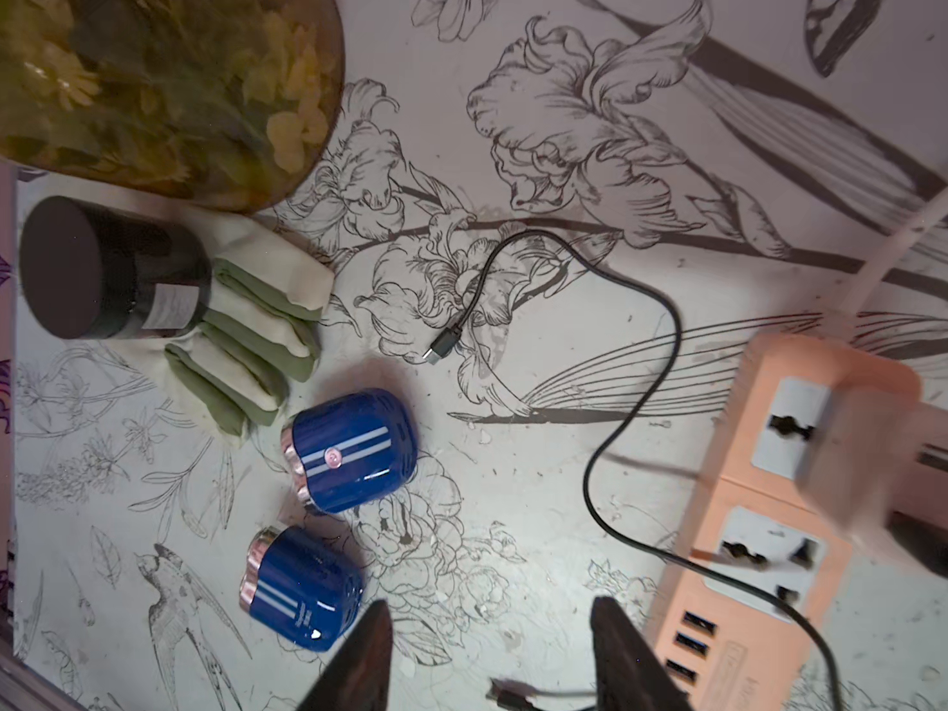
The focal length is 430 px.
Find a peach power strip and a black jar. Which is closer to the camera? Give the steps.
Peach power strip: at (731, 647), depth ≈ 17.2 cm
Black jar: at (113, 269), depth ≈ 22.2 cm
Compare the depths: 17.2 < 22.2
Closer: peach power strip
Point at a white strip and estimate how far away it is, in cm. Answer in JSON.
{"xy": [315, 457], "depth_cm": 22.8}
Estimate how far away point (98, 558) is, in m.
0.353
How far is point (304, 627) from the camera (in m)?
0.244
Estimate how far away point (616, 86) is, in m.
0.195
